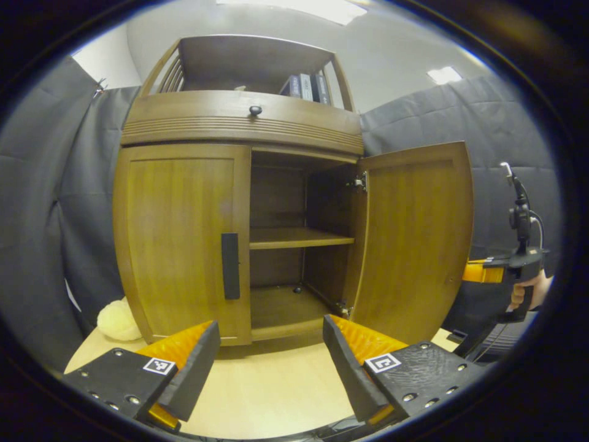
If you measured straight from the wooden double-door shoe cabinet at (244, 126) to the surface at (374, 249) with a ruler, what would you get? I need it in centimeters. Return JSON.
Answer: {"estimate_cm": 42.3}
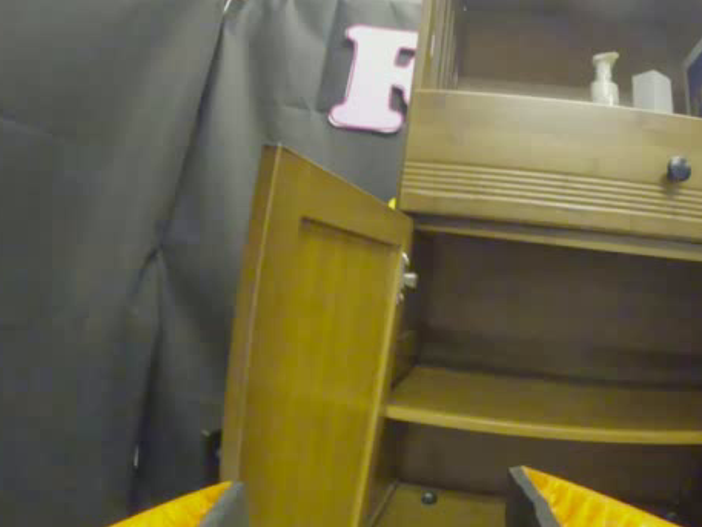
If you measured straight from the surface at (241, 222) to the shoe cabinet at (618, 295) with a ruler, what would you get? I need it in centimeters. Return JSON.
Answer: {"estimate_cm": 79.2}
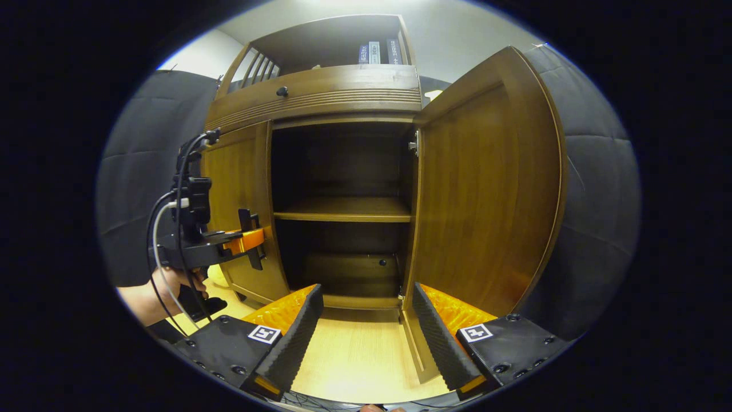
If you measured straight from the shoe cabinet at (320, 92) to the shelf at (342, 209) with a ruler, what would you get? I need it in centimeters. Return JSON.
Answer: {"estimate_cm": 29.4}
